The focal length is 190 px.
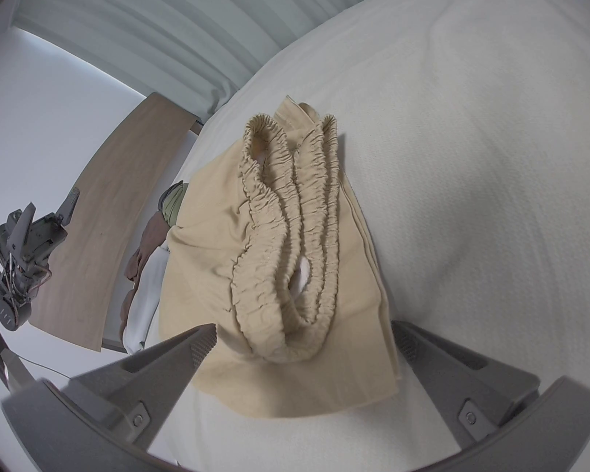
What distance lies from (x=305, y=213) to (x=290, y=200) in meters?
0.01

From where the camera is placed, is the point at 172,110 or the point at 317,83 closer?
the point at 317,83

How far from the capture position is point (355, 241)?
0.10m

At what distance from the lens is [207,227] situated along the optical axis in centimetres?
17.4

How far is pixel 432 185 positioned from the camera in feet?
0.26

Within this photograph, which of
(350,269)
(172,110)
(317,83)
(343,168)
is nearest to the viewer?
(350,269)

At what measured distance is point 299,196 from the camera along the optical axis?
115 mm

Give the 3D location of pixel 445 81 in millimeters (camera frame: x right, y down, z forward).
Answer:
(104, -108, 84)

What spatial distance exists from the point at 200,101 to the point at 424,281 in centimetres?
147.4

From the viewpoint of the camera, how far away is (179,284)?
0.579 ft

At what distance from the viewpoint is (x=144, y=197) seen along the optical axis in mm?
845

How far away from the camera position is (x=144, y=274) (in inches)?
14.74

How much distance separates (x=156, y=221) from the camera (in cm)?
47.5

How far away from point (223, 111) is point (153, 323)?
95.9 centimetres

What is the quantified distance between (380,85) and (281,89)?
0.27 metres

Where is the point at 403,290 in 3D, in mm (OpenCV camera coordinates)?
(48, 24, 75)

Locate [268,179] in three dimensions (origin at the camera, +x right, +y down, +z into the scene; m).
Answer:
(-0.018, -0.038, 0.122)

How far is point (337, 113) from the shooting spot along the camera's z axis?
153mm

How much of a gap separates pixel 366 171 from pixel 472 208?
65 mm

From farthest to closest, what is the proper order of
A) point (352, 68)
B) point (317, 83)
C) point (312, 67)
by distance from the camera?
point (312, 67) > point (317, 83) > point (352, 68)

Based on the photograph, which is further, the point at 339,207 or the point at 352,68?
the point at 352,68

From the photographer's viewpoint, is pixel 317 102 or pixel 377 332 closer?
pixel 377 332
